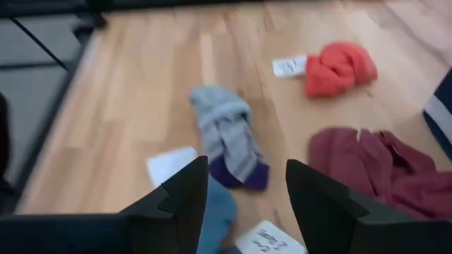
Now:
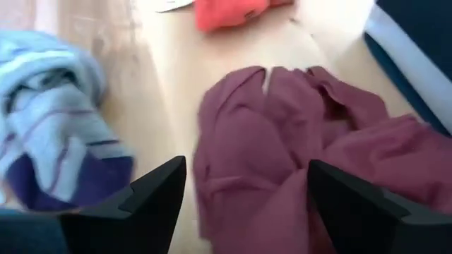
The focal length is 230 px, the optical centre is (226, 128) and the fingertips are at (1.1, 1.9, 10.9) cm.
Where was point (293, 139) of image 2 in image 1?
[372, 175]
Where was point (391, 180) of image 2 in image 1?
[434, 207]
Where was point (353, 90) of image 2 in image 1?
[411, 150]
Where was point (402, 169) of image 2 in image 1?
[441, 201]
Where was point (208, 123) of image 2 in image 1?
[320, 157]
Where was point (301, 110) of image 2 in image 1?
[376, 157]
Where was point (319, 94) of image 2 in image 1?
[388, 149]
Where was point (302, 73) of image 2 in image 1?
[378, 135]
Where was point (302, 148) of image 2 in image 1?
[378, 181]
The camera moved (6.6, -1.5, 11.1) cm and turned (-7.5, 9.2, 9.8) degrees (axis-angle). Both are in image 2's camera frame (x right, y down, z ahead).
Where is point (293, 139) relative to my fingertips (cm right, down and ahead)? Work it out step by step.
Match in image 1: (372, 175)
Lens distortion: small
Without the rotation = (372, 175) rotated by (7.5, -9.2, -9.8) degrees = (326, 122)
Parallax in x = 326 - 293 = 33 px
Pixels from centre = 326 - 226 = 100 px
Depth = (focal length * move right - pixels from centre * move ahead) / parallax = (230 * 6.6 - 100 * 11.1) / 33 = (1518 - 1110) / 33 = 408 / 33 = 12.4 cm
Right of the camera = (x - centre x) * depth / focal length = (293 - 226) * 12.4 / 230 = 3.6 cm
Down from the camera = (y - centre y) * depth / focal length = (139 - 128) * 12.4 / 230 = 0.6 cm
From the fingertips = (right, down, depth) - fingertips = (3.6, 0.6, 12.4) - (1.1, 1.9, 10.9) = (2.5, -1.3, 1.5) cm
Is that point where the fingertips would close? no
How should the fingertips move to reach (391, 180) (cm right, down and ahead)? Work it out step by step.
Match in image 1: (434, 207)
Lens distortion: small
Without the rotation = (434, 207) rotated by (7.5, -9.2, -9.8) degrees = (377, 139)
Parallax in y = 139 - 180 = -41 px
Pixels from centre = 139 - 128 = 11 px
Depth = (focal length * move down - pixels from centre * move ahead) / parallax = (230 * (-1.5) - 11 * 11.1) / (-41) = (-345 - 122.1) / (-41) = -467.1 / (-41) = 11.4 cm
Right of the camera = (x - centre x) * depth / focal length = (391 - 226) * 11.4 / 230 = 8.2 cm
Down from the camera = (y - centre y) * depth / focal length = (180 - 128) * 11.4 / 230 = 2.6 cm
From the fingertips = (right, down, depth) - fingertips = (8.2, 2.6, 11.4) - (1.1, 1.9, 10.9) = (7.1, 0.7, 0.5) cm
Is that point where the fingertips would close? no
